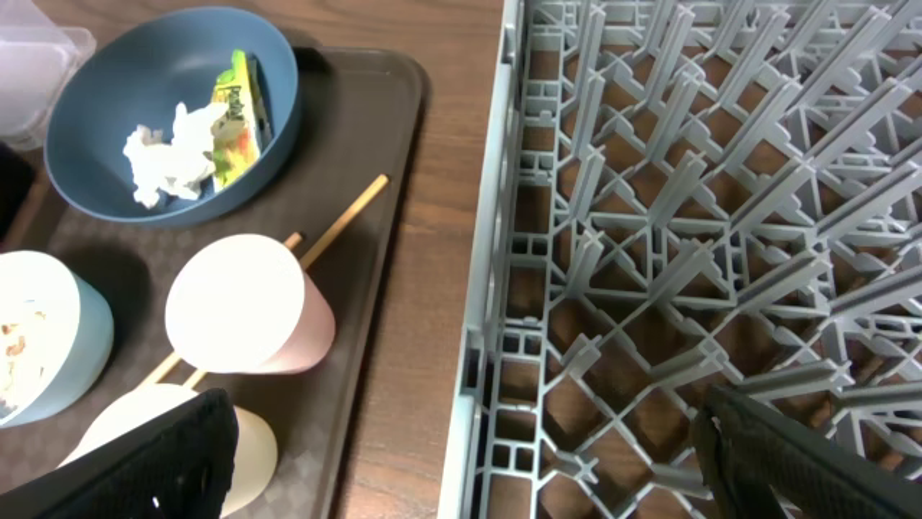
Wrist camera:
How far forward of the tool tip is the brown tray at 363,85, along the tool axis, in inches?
approx. 14 inches
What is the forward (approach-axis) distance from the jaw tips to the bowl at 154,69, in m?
approx. 0.36 metres
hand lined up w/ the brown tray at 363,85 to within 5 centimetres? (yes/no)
no
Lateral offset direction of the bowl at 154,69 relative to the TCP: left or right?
left
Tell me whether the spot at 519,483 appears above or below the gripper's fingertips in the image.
below
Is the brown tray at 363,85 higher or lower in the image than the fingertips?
higher
